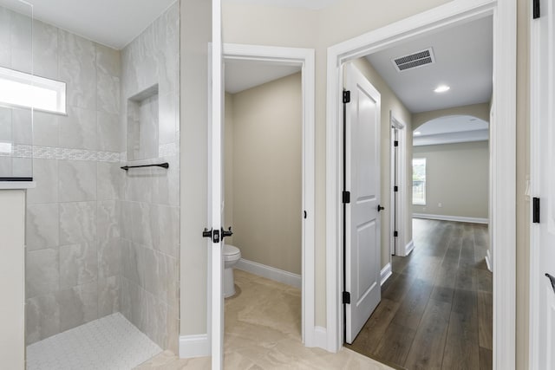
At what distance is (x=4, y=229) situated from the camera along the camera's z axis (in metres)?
0.94

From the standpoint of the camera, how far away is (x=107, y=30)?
1.98m

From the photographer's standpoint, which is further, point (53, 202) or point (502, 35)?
point (53, 202)

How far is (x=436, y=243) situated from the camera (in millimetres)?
4871

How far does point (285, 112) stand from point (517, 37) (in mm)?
2087

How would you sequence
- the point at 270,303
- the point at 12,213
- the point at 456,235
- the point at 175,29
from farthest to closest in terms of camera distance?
1. the point at 456,235
2. the point at 270,303
3. the point at 175,29
4. the point at 12,213

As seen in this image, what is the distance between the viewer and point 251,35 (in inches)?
67.4

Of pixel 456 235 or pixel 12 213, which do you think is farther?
pixel 456 235

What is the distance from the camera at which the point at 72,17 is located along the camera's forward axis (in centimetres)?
183

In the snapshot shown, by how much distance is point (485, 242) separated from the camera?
4.96 metres

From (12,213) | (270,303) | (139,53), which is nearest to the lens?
(12,213)

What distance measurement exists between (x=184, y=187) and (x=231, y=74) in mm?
1775

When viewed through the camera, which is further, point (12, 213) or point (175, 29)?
point (175, 29)

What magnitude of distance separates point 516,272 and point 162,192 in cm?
206

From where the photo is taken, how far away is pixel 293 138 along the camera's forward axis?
9.36 feet

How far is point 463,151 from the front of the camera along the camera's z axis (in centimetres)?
752

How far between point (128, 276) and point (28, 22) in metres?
1.91

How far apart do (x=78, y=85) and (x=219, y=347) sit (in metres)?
2.33

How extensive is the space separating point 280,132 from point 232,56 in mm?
1340

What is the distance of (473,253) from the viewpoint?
421 cm

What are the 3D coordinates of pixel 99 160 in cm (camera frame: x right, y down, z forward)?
(-160, -22, 216)

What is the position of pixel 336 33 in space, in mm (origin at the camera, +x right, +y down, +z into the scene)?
(418, -1068, 1689)

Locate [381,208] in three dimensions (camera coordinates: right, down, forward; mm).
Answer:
(1041, 233, 2391)
